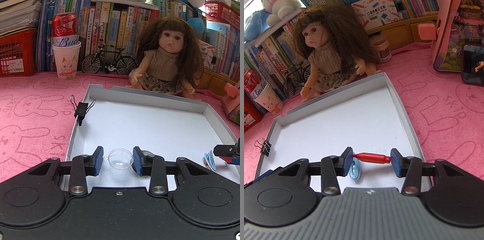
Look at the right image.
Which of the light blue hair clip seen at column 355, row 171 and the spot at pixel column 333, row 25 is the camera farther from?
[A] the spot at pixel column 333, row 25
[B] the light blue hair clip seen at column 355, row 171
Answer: A
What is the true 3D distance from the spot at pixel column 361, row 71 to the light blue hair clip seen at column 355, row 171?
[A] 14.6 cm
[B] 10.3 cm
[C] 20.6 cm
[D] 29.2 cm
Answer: C
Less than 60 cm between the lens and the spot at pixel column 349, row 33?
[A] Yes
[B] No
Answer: A
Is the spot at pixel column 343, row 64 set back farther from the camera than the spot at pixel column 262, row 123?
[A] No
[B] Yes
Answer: A
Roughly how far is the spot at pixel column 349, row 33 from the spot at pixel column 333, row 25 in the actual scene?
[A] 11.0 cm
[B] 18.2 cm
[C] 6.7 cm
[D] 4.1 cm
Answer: D
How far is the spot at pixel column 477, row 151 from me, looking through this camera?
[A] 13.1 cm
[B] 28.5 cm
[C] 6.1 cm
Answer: A
